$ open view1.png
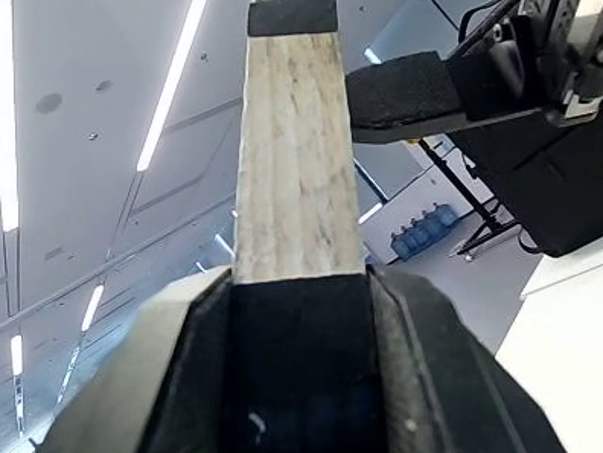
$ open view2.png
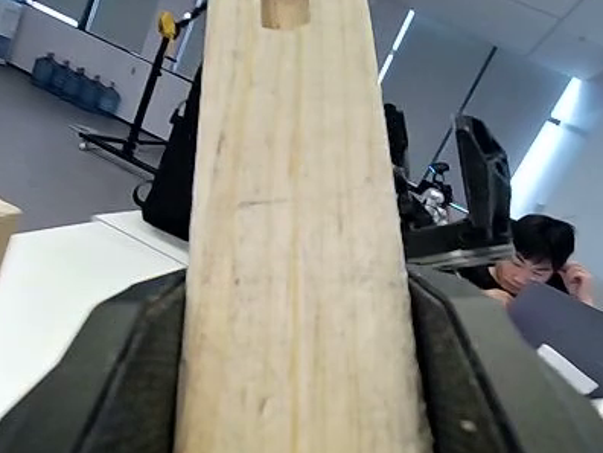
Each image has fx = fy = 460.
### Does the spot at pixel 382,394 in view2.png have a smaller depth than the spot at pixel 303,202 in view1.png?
Yes

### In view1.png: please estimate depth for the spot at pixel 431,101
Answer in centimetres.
17 cm

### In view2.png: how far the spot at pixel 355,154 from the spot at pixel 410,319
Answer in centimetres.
4 cm

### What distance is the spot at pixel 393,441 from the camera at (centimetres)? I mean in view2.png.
7 cm

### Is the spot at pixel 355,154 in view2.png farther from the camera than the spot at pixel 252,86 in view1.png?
No

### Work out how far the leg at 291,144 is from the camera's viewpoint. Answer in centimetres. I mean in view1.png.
12 cm

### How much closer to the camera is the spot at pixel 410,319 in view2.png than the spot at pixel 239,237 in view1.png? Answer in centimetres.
3 cm

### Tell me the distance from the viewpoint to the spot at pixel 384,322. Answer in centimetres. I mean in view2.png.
8 cm

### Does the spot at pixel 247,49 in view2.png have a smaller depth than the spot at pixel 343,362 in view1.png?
No

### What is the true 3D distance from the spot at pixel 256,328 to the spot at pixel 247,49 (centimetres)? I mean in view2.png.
6 cm

